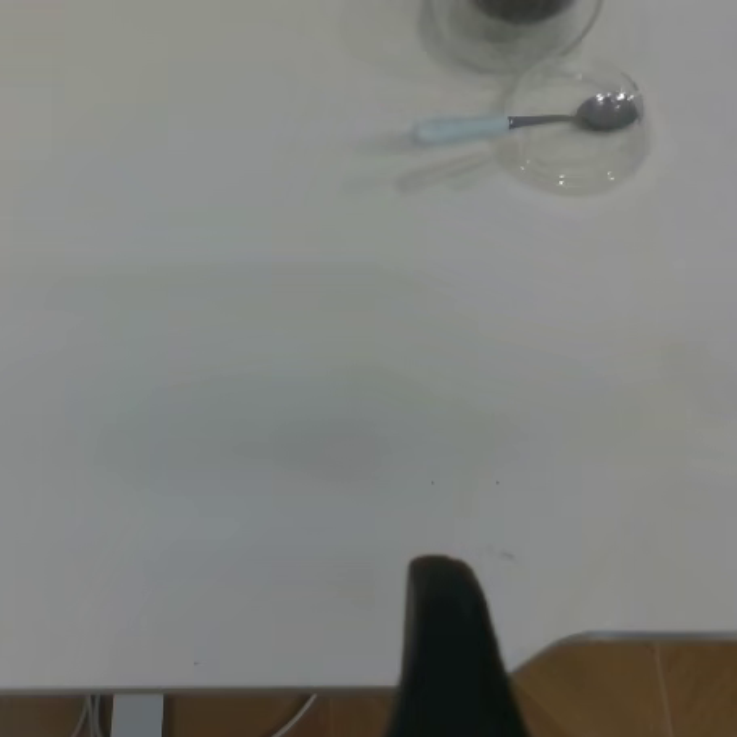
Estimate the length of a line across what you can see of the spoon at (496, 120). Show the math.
Actual size ≈ 13.1 cm
Endpoints: (415, 127), (640, 109)
Apparent size = √((640 − 415)² + (127 − 109)²) = 226 px
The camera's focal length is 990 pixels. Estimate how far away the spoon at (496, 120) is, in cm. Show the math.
Distance = focal length × actual size ÷ apparent size = 990 × 13.1 ÷ 226 = 57.4 cm
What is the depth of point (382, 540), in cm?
48.2
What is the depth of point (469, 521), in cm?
48.5
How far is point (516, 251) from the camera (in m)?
0.55
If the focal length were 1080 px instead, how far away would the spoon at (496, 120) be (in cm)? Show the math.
Distance = focal length × actual size ÷ apparent size = 1080 × 13.1 ÷ 226 = 62.6 cm
